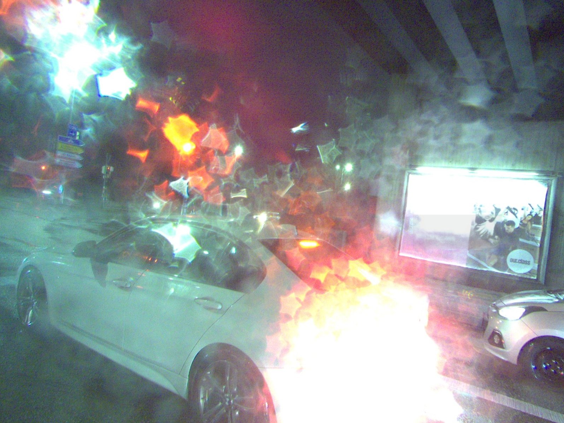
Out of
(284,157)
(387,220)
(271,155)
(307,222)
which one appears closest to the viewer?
(387,220)

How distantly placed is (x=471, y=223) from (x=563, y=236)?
84.8 inches

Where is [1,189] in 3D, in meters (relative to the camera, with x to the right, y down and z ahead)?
(-31.77, -2.35, 41.51)

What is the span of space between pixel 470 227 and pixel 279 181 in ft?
69.8

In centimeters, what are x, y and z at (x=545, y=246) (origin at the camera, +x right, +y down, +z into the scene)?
(683, 87, 863)

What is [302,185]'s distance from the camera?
68.4m

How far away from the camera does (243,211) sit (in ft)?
230

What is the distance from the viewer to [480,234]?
944cm

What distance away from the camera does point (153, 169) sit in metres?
43.6

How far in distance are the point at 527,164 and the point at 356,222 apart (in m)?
6.86

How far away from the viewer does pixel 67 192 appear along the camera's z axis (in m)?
31.0

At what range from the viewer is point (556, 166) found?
28.6ft

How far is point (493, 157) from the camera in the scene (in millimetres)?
9524

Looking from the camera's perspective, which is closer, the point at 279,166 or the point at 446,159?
the point at 446,159

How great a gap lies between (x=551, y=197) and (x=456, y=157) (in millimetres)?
2598

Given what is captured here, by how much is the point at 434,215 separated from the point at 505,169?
2206mm

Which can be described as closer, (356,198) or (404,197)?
(404,197)

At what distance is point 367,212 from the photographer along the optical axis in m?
15.2

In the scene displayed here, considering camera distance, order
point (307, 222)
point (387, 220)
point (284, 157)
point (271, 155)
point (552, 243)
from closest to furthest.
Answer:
1. point (552, 243)
2. point (387, 220)
3. point (307, 222)
4. point (284, 157)
5. point (271, 155)

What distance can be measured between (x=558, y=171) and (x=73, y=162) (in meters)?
27.9

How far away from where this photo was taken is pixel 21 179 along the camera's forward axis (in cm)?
4535

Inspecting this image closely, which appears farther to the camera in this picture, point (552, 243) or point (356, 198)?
point (356, 198)

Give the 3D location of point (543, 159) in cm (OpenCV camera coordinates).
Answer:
(694, -133, 888)
